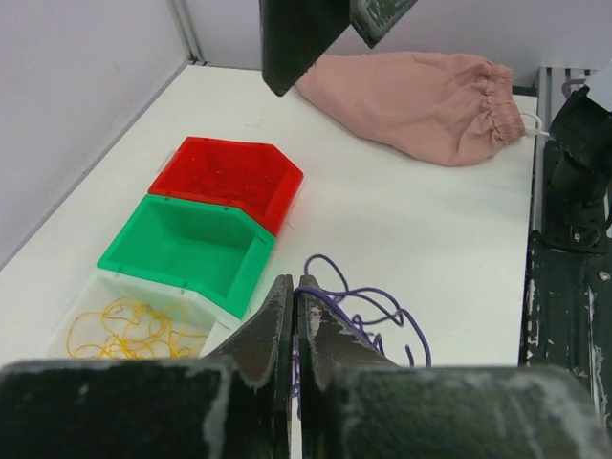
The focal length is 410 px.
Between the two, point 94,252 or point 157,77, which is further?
point 157,77

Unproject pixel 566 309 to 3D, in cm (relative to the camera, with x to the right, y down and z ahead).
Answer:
(29.2, 9.0, 46.2)

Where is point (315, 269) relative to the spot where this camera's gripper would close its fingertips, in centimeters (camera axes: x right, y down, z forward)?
(1.5, 3.3, 39.0)

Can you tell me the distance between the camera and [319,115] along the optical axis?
2.424 ft

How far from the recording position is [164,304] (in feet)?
1.553

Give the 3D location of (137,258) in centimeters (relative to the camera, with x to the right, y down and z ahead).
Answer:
(-21.9, 3.8, 53.2)

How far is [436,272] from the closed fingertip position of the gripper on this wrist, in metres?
0.402

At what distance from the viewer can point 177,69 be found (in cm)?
92.9

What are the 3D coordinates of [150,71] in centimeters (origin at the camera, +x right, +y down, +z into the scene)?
(-32.5, -33.0, 85.5)

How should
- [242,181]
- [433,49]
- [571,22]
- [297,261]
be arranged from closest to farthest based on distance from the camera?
[297,261] < [242,181] < [571,22] < [433,49]

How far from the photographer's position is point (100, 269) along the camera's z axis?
1.582ft

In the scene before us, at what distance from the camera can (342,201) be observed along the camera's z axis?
604mm

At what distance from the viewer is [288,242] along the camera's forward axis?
571 millimetres

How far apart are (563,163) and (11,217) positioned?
31.26 inches

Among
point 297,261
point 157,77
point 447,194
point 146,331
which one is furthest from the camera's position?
point 157,77

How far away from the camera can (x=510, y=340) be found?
450mm

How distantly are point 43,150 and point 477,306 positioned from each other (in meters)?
0.689

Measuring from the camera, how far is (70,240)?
2.057 ft

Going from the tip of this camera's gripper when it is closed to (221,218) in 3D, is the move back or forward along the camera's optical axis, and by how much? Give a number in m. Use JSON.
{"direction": "forward", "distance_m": 0.375}

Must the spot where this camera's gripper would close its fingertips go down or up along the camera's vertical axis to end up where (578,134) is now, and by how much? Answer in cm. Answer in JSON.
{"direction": "up", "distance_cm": 12.6}

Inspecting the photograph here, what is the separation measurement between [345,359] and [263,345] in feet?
0.058

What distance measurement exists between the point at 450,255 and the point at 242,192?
1.027ft

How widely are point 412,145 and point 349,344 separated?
587 millimetres

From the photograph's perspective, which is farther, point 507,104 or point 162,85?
point 162,85

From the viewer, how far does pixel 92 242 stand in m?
0.619

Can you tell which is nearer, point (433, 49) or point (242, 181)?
point (242, 181)

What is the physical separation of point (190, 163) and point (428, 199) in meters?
0.350
